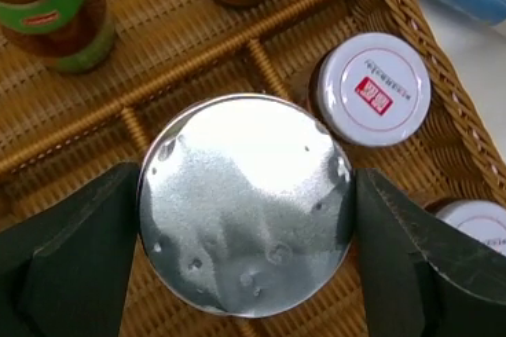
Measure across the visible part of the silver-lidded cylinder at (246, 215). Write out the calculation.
Actual size ≈ 5.9 cm
Edges: (246, 94), (246, 317)
Apparent size = 317 − 94 = 223 px
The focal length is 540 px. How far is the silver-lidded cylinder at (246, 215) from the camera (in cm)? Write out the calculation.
Distance = focal length × actual size ÷ apparent size = 540 × 5.9 ÷ 223 = 14.3 cm
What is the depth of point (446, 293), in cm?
7.2
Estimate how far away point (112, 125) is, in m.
0.349
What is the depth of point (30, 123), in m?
0.339
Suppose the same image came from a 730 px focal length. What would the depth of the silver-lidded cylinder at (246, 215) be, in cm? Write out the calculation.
Distance = focal length × actual size ÷ apparent size = 730 × 5.9 ÷ 223 = 19.3 cm
